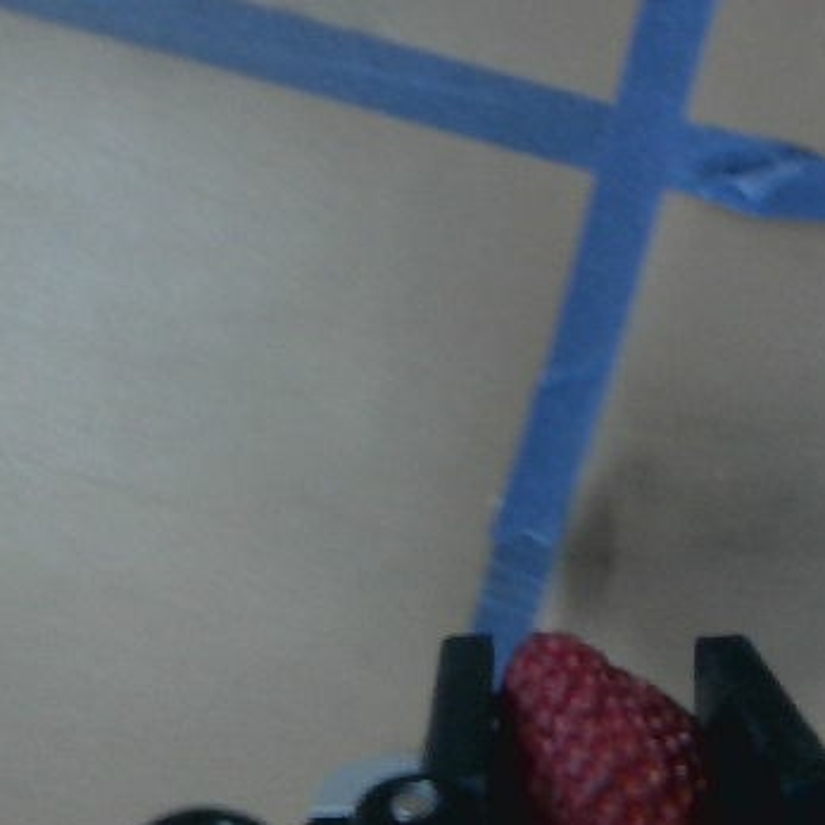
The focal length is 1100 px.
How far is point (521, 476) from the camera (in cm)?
18.0
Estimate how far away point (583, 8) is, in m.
0.16
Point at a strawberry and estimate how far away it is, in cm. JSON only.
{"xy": [600, 750], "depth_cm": 13.7}
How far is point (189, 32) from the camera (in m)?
0.17
